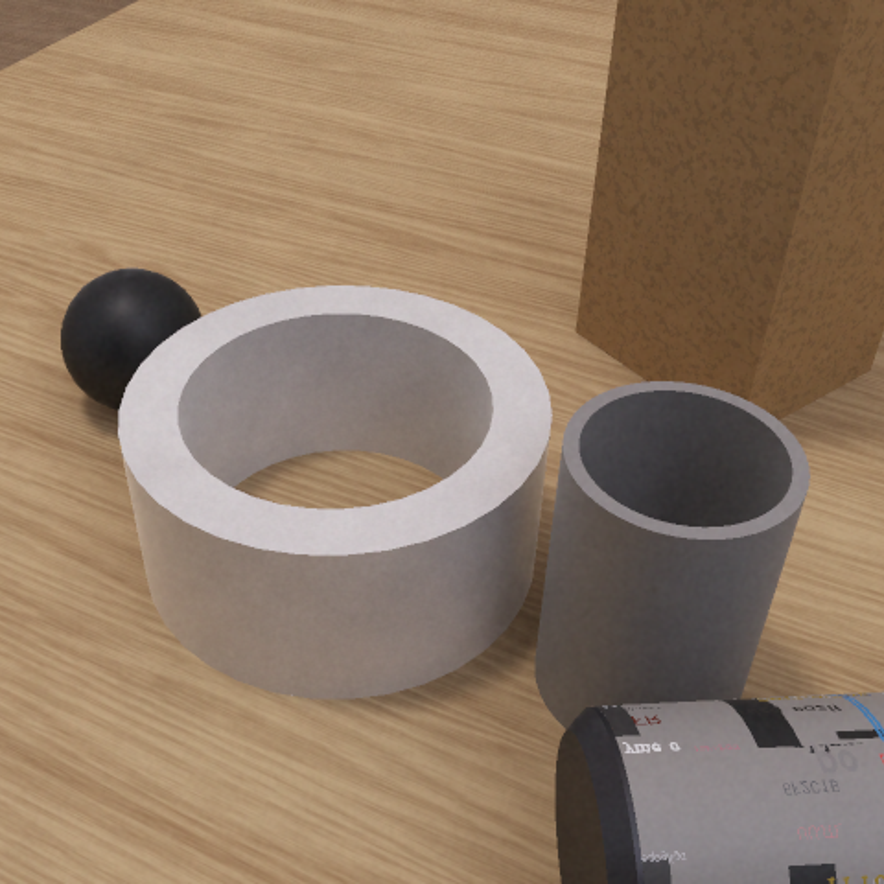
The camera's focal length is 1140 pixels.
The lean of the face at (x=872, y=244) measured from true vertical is 0 degrees.
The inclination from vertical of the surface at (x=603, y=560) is 0 degrees.
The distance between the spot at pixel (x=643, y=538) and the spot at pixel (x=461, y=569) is 51 mm.
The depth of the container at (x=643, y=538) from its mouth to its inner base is 62 mm.
